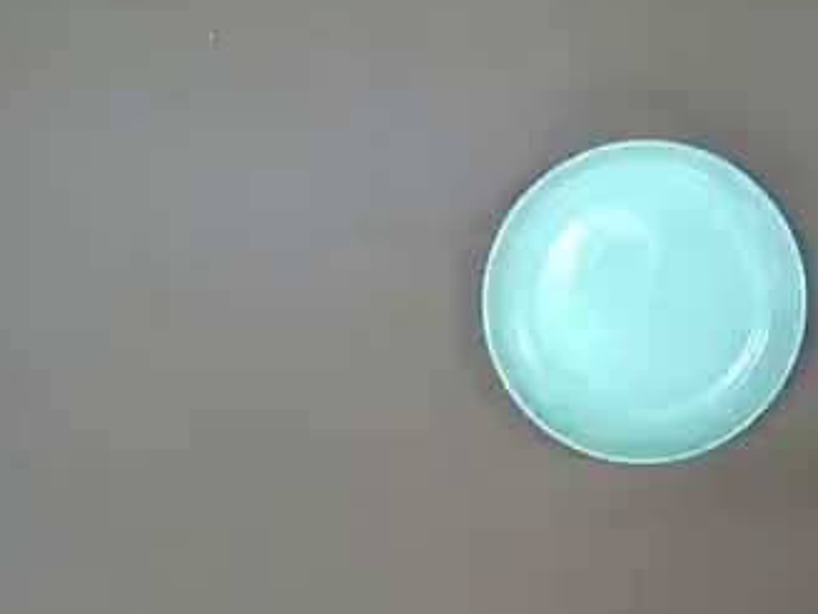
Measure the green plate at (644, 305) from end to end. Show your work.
Actual span: about 19.9 cm
Opposite edges: (530, 416), (758, 188)
Apparent span = sqrt((758 - 530)^2 + (416 - 188)^2) = 322 px
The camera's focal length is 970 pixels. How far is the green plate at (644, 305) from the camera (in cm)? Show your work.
Distance from the camera = focal length * actual span / apparent span = 970 * 19.9 / 322 = 59.9 cm
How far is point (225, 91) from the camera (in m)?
0.619
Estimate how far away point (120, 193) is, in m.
0.632
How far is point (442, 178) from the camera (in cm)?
61.8
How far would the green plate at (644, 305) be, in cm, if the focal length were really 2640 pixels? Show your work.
Distance from the camera = focal length * actual span / apparent span = 2640 * 19.9 / 322 = 163.2 cm
